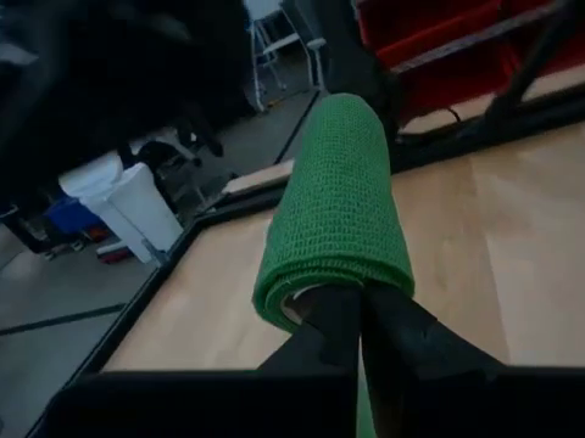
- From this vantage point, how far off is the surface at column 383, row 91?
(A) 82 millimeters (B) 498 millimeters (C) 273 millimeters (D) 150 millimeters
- B
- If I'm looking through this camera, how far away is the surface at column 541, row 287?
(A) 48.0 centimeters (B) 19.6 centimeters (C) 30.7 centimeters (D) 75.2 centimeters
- C
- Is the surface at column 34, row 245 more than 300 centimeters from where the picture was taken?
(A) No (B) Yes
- B
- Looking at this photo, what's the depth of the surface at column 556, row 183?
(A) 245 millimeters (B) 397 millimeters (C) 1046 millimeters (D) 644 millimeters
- B
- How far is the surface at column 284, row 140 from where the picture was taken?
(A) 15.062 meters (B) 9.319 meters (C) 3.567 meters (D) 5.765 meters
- C
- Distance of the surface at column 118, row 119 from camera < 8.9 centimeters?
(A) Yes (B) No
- B
